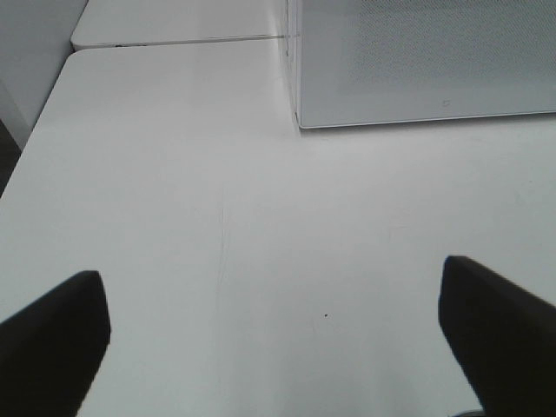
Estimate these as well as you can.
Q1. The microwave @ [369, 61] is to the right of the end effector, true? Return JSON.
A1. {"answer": true}

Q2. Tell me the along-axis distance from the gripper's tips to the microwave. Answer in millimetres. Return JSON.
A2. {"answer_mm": 379}

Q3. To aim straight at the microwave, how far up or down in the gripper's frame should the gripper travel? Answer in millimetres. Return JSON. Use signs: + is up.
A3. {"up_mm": 37}

